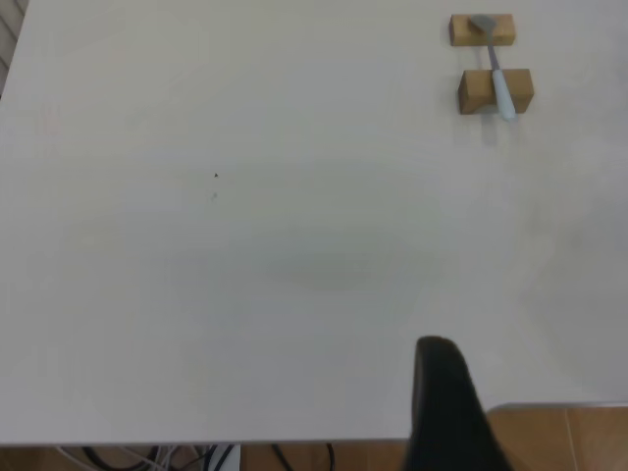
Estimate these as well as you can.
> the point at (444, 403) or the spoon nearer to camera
The point at (444, 403)
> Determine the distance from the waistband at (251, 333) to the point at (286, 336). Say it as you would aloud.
Not visible
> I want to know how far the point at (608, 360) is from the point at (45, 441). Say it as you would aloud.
Forty-three centimetres
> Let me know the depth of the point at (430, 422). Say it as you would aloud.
Nine centimetres
